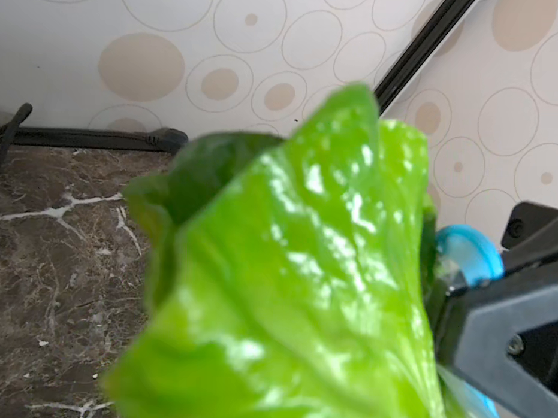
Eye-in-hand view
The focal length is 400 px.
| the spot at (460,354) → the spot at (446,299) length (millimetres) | 12 |
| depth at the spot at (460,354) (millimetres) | 80 |
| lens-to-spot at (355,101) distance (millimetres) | 67 |
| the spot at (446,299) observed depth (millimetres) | 85 |
